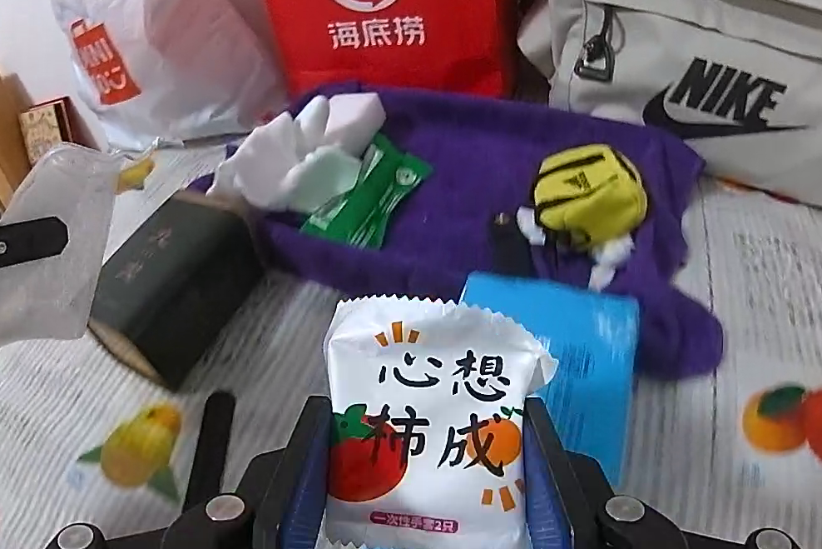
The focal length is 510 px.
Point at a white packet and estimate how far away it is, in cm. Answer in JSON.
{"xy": [430, 381], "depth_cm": 11.8}
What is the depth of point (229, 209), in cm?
31.2
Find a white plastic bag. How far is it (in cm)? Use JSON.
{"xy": [166, 61], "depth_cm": 41.4}
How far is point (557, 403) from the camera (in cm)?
19.6
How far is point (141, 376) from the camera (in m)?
0.300
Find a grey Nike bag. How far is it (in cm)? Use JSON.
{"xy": [694, 42], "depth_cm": 32.0}
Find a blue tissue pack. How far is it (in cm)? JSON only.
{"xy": [591, 331], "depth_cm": 21.8}
